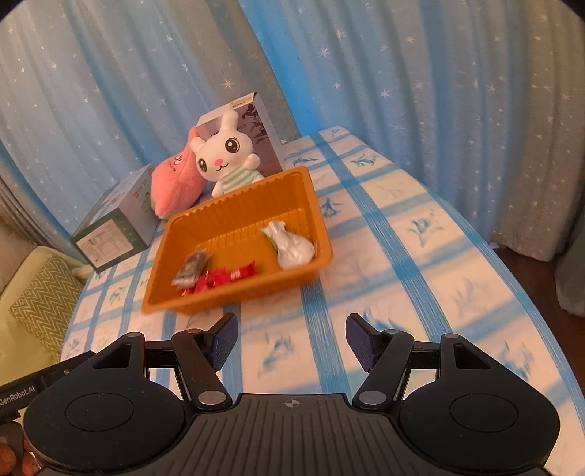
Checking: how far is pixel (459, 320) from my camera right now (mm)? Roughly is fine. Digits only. 245
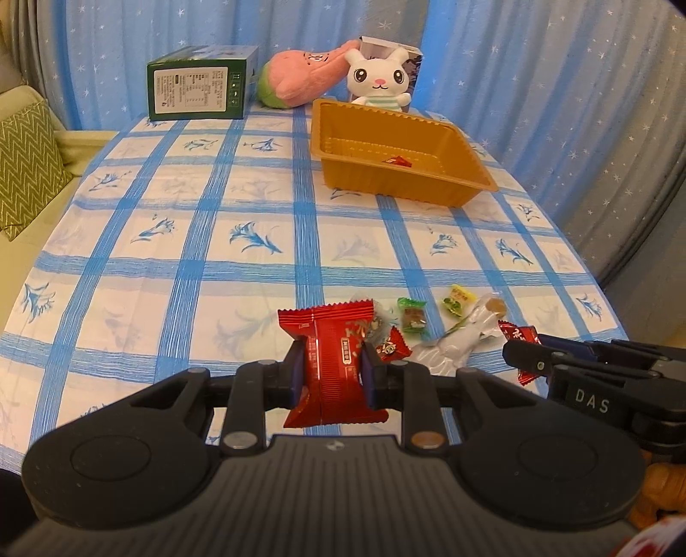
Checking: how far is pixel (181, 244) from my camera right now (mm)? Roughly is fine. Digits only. 318
